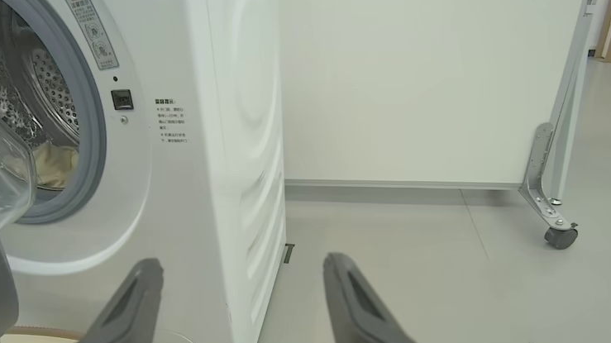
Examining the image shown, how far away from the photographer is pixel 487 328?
765 mm

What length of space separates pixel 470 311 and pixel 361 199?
1.559 ft

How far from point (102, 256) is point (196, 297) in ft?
0.459

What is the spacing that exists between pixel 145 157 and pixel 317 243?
0.624 m

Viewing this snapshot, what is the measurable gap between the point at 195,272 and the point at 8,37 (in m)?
0.589

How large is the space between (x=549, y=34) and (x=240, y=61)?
2.598 feet

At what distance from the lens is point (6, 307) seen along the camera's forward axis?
0.915ft

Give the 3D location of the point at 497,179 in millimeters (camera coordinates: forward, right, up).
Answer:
(1147, 492, -26)

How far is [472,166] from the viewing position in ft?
3.717

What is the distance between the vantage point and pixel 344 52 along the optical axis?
39.97 inches

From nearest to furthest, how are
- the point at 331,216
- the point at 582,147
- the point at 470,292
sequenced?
the point at 470,292, the point at 331,216, the point at 582,147

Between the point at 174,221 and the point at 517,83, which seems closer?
the point at 174,221

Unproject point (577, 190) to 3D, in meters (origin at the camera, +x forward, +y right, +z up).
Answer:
(1.251, 0.752, -0.058)

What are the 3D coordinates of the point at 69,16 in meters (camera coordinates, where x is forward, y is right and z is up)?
(0.401, -0.239, 0.158)

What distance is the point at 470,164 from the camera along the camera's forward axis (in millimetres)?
1129

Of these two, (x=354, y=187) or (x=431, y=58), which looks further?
(x=354, y=187)

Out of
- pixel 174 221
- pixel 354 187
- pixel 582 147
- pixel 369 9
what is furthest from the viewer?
pixel 582 147

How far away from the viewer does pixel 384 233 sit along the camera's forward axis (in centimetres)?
105.6

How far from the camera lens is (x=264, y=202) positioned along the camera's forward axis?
0.699 meters

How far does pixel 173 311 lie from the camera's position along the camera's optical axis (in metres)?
0.537

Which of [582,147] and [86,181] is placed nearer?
[86,181]

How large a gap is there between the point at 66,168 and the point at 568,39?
1.073 meters

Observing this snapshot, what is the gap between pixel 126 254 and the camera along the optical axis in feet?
1.649
